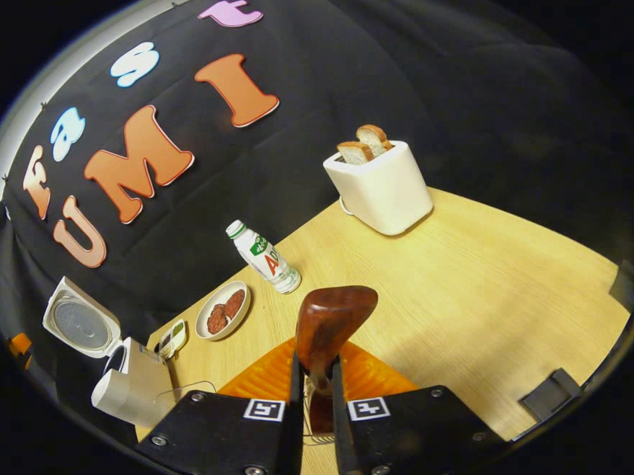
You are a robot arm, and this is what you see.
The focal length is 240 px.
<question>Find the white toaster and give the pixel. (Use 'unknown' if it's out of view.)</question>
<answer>column 379, row 187</answer>
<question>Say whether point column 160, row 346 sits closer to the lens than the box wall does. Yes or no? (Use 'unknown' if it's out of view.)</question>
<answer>unknown</answer>
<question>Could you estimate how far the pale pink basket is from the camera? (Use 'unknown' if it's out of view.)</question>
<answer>unknown</answer>
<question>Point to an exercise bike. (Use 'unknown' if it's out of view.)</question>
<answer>unknown</answer>
